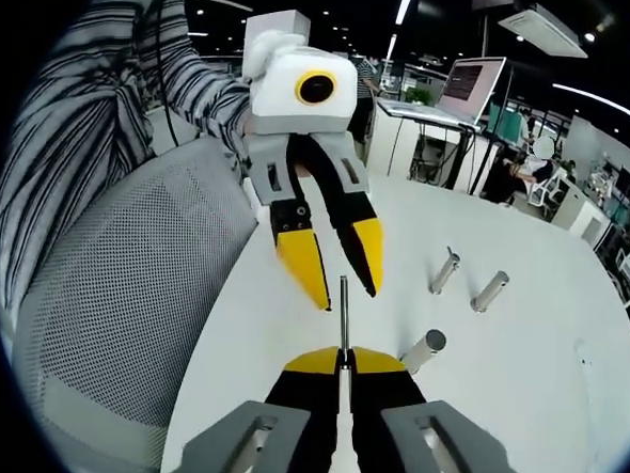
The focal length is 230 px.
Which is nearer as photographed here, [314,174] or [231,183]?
[314,174]

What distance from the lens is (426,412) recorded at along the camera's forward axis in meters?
0.04

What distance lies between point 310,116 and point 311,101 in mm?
15

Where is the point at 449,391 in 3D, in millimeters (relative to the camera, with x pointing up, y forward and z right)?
(-153, 156, 131)

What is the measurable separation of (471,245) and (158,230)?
1.542 feet

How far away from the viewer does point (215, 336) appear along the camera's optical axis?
203 millimetres

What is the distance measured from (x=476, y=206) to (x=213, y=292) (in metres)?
0.57

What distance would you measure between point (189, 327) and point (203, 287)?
53 millimetres

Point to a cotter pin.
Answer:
(344, 313)

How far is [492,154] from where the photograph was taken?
4.871 ft

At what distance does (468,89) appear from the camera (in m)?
0.46

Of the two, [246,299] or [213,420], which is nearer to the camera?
[213,420]

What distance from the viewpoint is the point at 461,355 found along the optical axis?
185mm

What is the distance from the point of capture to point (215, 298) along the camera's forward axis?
0.27 metres

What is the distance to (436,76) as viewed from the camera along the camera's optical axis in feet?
10.49

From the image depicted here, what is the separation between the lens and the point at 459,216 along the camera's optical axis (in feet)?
1.32

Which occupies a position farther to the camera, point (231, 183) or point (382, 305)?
point (231, 183)

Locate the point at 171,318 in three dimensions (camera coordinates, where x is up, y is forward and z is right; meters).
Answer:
(-0.089, 0.205, -0.164)
